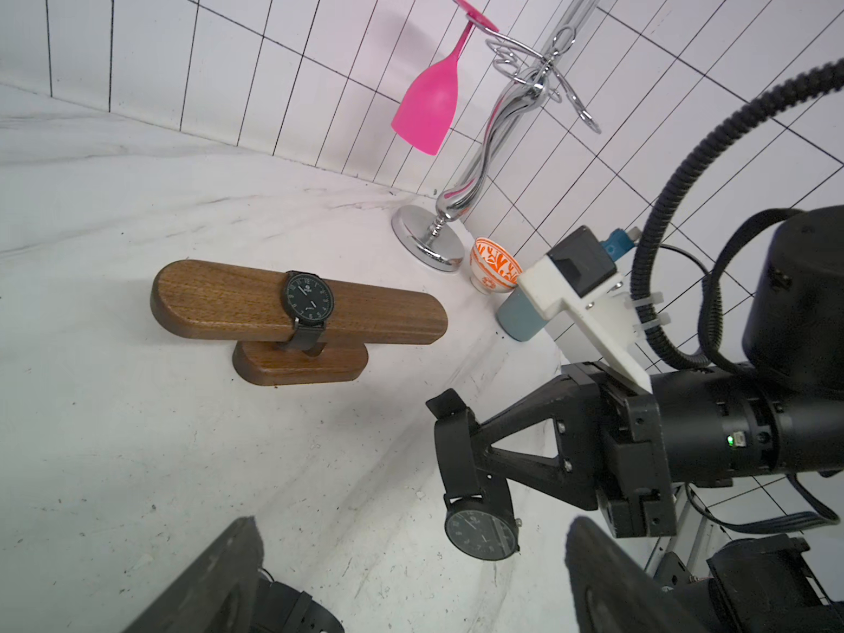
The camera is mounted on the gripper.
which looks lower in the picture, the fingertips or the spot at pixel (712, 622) The spot at pixel (712, 622).
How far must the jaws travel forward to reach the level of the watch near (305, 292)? Around 19.6 centimetres.
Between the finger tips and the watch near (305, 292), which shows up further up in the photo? The watch near (305, 292).
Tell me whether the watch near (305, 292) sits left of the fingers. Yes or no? Yes.
